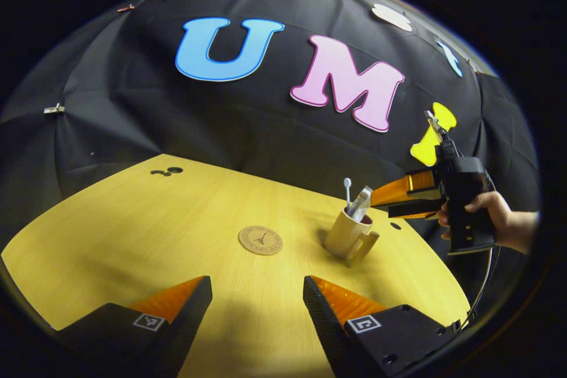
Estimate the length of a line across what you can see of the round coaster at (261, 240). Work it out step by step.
Physical size ~ 8.7 cm
Edges: (239, 232), (281, 248)
Size in the image = sqrt((281 - 239)**2 + (248 - 232)**2) = 45 px
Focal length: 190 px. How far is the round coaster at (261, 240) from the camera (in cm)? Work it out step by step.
Depth = focal length * physical size / size in the image = 190 * 8.7 / 45 = 36.7 cm
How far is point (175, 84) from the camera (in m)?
0.462
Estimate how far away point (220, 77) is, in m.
0.445
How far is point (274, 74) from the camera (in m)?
0.442
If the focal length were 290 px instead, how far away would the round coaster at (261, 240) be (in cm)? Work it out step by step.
Depth = focal length * physical size / size in the image = 290 * 8.7 / 45 = 56.1 cm
